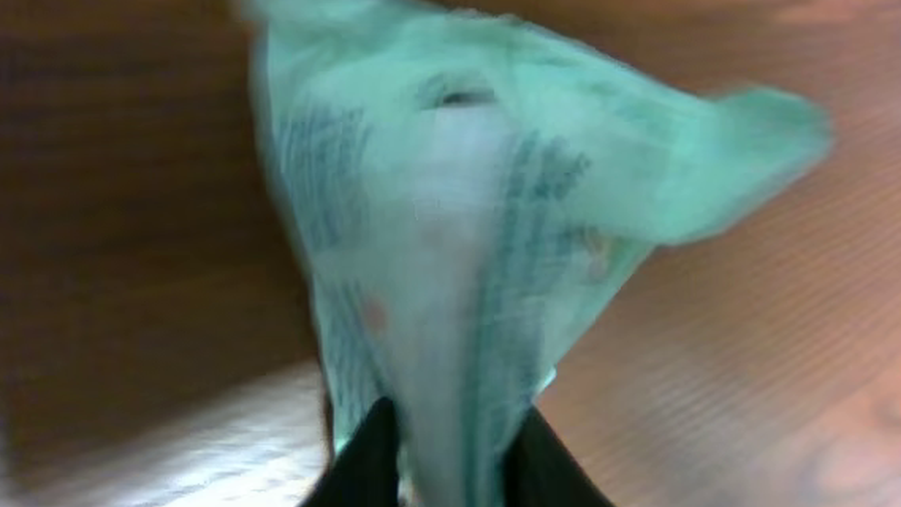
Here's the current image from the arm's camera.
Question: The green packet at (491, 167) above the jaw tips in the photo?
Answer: yes

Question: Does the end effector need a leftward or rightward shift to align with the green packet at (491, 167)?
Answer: right

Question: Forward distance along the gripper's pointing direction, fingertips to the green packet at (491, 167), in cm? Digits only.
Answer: 4.8

